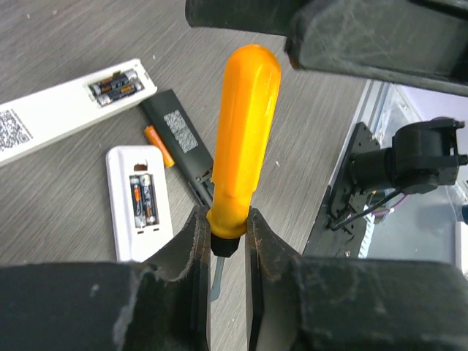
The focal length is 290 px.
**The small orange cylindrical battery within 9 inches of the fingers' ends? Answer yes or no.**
Yes

